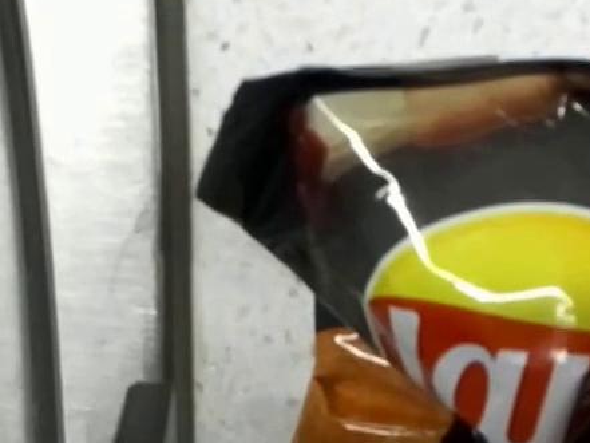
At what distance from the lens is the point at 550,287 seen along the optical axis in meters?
0.136

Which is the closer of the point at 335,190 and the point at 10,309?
the point at 335,190

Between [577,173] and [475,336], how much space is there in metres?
0.027

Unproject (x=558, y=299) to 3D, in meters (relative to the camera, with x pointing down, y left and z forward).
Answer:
(0.011, -0.036, 0.136)

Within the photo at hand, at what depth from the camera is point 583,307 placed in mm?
135

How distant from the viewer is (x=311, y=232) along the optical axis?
15.8 cm

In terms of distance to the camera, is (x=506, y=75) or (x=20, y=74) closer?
(x=506, y=75)

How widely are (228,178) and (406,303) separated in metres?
0.037

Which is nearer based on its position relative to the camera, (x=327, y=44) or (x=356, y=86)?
(x=356, y=86)

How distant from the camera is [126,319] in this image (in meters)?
0.206

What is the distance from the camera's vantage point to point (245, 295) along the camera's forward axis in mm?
210

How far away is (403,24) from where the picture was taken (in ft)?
0.677

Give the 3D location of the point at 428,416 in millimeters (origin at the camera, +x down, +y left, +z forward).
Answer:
(36, -25, 181)

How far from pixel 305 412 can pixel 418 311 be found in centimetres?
5.9

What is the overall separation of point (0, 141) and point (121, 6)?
0.037 m

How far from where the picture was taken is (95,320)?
0.206 meters

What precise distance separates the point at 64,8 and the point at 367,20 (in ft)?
0.200

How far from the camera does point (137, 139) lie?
203mm

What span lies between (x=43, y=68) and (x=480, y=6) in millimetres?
89

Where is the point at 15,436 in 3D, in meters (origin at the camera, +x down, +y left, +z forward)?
(0.047, 0.062, 0.211)

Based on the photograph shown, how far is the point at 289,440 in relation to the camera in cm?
21.3
